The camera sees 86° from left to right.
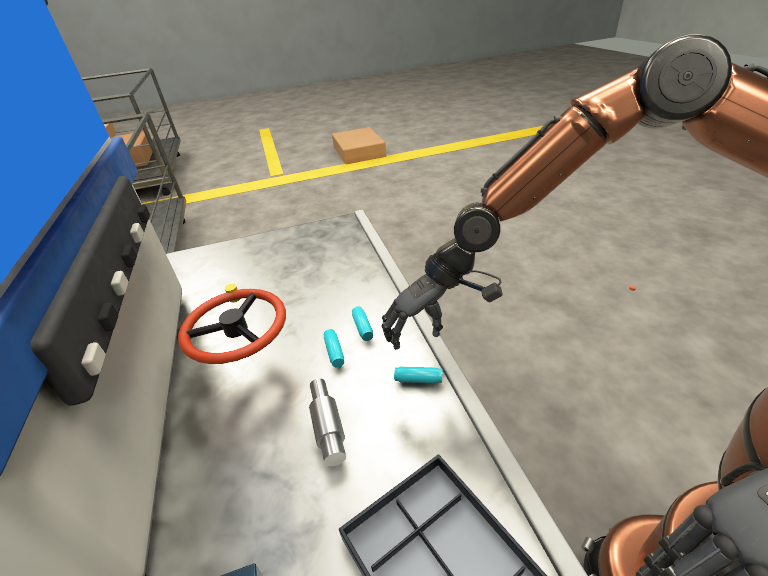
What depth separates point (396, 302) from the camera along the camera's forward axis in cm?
68.0

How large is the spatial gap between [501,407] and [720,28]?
8.04 m

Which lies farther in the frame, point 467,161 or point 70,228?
point 467,161

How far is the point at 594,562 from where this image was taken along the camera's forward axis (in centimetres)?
114.3

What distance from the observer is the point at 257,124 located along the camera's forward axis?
210.08 inches

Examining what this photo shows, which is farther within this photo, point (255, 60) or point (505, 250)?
point (255, 60)

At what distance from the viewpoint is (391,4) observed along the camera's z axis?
6740mm

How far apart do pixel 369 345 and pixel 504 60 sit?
793.2 centimetres

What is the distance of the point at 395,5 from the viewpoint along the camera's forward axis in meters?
6.76

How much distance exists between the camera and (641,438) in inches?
61.44

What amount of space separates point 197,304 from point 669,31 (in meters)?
9.33

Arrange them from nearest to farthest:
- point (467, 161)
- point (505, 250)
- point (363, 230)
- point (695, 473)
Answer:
point (363, 230)
point (695, 473)
point (505, 250)
point (467, 161)

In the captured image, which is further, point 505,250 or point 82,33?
point 82,33

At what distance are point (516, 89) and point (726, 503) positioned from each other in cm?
633.8

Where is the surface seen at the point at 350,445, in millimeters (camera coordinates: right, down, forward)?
(-56, 265, 696)

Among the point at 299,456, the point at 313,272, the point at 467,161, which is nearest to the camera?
the point at 299,456

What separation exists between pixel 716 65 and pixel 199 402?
93.4 centimetres

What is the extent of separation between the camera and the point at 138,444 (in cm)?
61.8

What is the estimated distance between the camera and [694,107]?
1.613 feet

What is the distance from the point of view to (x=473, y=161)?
3803mm

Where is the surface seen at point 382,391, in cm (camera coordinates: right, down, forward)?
(-0.3, 19.5, 77.9)

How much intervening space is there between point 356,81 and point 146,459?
7.28 m

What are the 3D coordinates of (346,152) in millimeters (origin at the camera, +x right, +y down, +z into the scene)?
(-355, -1283, 3911)
